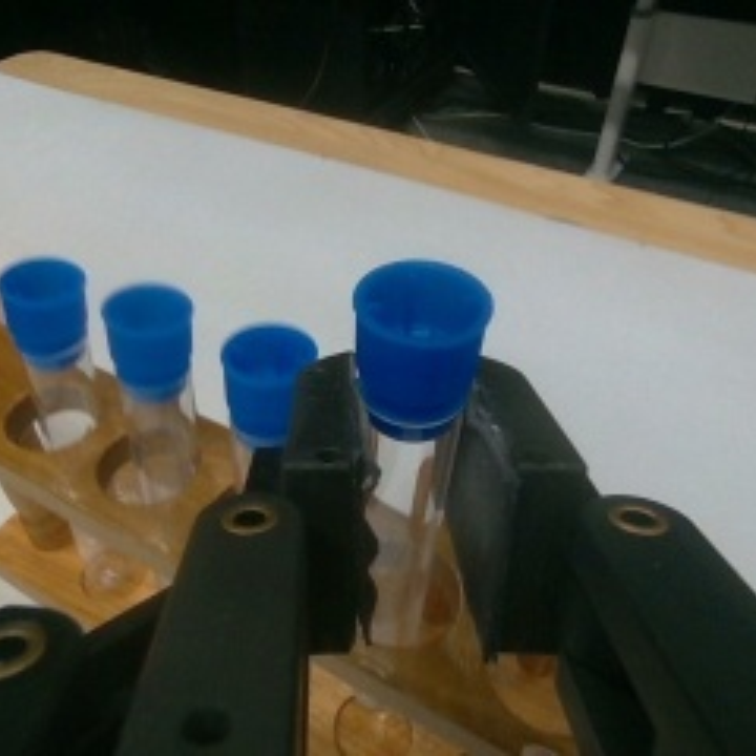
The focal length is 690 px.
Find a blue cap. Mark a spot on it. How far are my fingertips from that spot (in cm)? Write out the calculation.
Where the fingertips would meet: at (389, 429), depth ≈ 11.2 cm
Blue cap: at (423, 300), depth ≈ 7.7 cm
Ahead = object depth - fingertip depth = 7.7 - 11.2 = -3.5 cm
Right of the fingertips ≈ 0.1 cm
Down from the fingertips ≈ -1.7 cm
Total distance = √(ahead² + right² + down²) = √((-3.5)² + 0.1² + (-1.7)²) = 3.9 cm
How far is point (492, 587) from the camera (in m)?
0.080
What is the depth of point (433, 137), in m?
1.871
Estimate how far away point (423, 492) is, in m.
0.086
